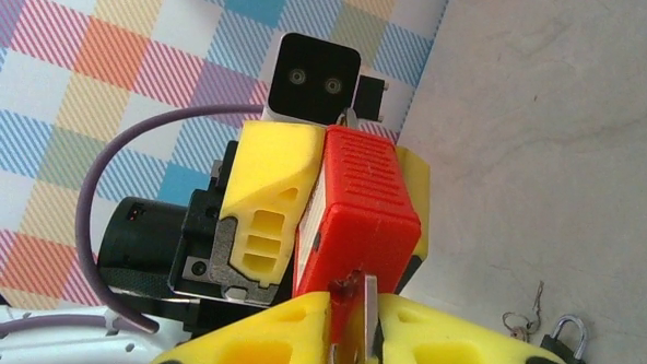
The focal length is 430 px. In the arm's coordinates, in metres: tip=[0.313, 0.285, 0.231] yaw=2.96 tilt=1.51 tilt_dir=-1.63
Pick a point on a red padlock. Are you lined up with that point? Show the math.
Red padlock: pixel (366, 200)
Spot straight below the gripper: (351, 314)
Offset right in the picture ≈ 0.021 m
Offset up in the picture ≈ 0.012 m
Picture right, in the arm's axes = (cos(yaw), sin(yaw)) = (cos(2.96), sin(2.96)) = (-0.984, 0.181)
Picture up, in the arm's axes = (-sin(yaw), cos(yaw)) = (-0.181, -0.984)
Move = offset right × picture right + offset up × picture up = 0.021 × (-0.984, 0.181) + 0.012 × (-0.181, -0.984) = (-0.023, -0.008) m
Target = tip + move = (0.313, 0.285) + (-0.023, -0.008) = (0.290, 0.277) m
Length of the move = √((-0.023)² + (-0.008)²) = 0.024 m
Lined up (within 0.02 m)? 0.024 ≥ 0.02, so no
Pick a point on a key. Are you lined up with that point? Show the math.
Key: pixel (360, 341)
Spot straight below the gripper: (351, 314)
Offset right in the picture ≈ 0.005 m
Offset up in the picture ≈ -0.010 m
Picture right, in the arm's axes = (cos(yaw), sin(yaw)) = (cos(2.96), sin(2.96)) = (-0.984, 0.181)
Picture up, in the arm's axes = (-sin(yaw), cos(yaw)) = (-0.181, -0.984)
Move = offset right × picture right + offset up × picture up = 0.005 × (-0.984, 0.181) + (-0.010) × (-0.181, -0.984) = (-0.003, 0.011) m
Target = tip + move = (0.313, 0.285) + (-0.003, 0.011) = (0.310, 0.296) m
Length of the move = √((-0.003)² + 0.011²) = 0.011 m
Lined up (within 0.02 m)? 0.011 < 0.02, so yes
